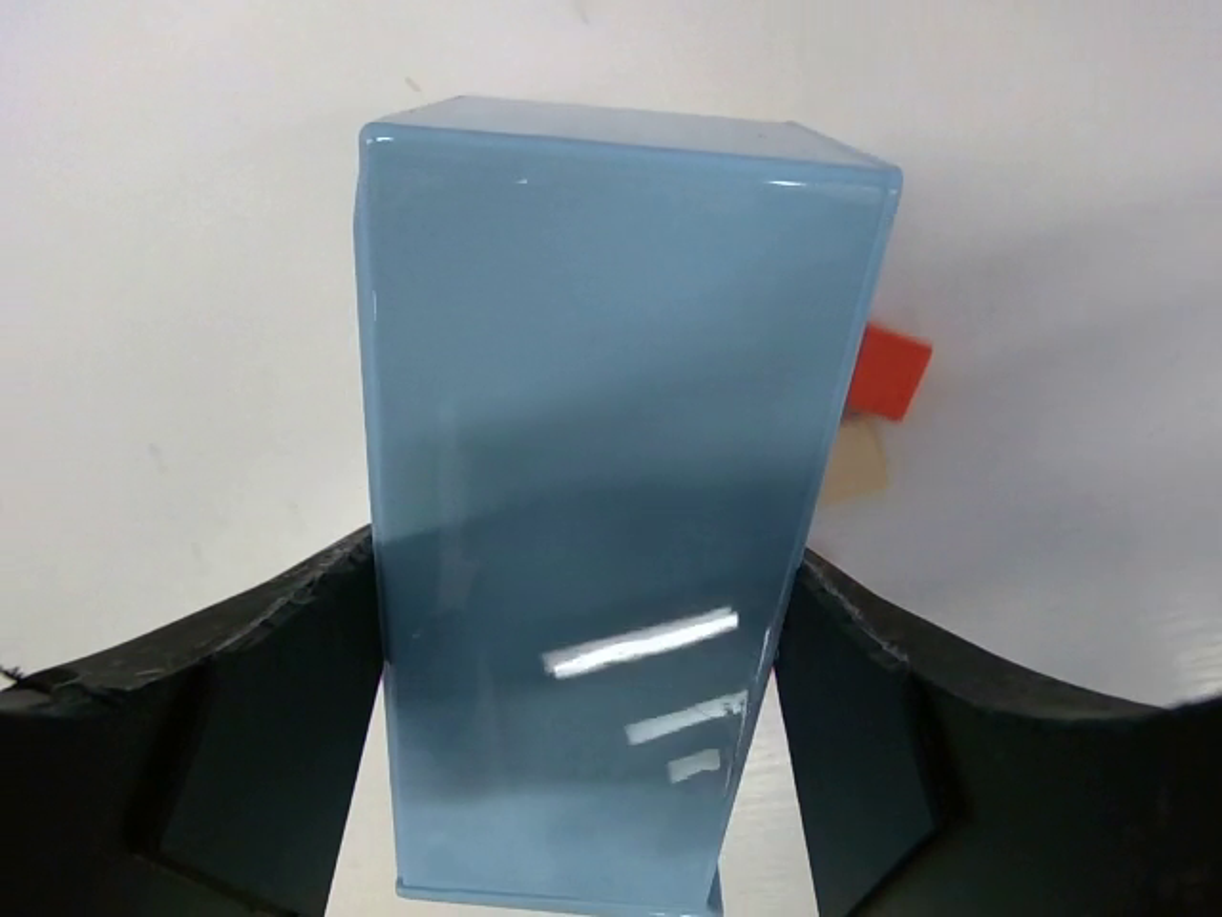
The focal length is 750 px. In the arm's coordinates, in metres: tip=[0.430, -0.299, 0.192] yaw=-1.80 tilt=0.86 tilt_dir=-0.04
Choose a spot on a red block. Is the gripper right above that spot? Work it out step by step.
Red block: at (892, 362)
Going straight down, the gripper lands at: (580, 549)
Gap right in the picture ≈ 0.077 m
Gap up in the picture ≈ 0.049 m
Picture right, in the arm's axes = (cos(yaw), sin(yaw)) = (cos(-1.80), sin(-1.80)) = (-0.227, -0.974)
Picture up, in the arm's axes = (-sin(yaw), cos(yaw)) = (0.974, -0.227)
Move = gap right · picture right + gap up · picture up = 0.077 · (-0.227, -0.974) + 0.049 · (0.974, -0.227) = (0.030, -0.086) m
Target = tip + move = (0.430, -0.299) + (0.030, -0.086) = (0.460, -0.385) m
Distance to move = √(0.030² + (-0.086)²) = 0.091 m
Lined up (within 0.02 m)? 0.091 ≥ 0.02, so no
